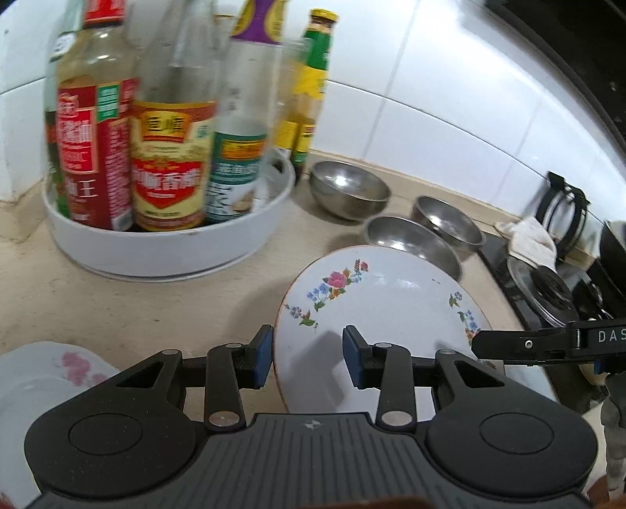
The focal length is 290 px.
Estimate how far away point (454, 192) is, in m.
0.53
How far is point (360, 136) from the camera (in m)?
0.46
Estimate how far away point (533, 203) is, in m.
0.56
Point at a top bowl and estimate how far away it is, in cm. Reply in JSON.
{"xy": [468, 230], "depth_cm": 37.6}
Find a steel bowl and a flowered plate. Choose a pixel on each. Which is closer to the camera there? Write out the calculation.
Steel bowl: at (342, 200), depth: about 34.5 cm
Flowered plate: at (396, 297), depth: about 20.0 cm
Comparison: 20.0 < 34.5
Closer to the camera: flowered plate
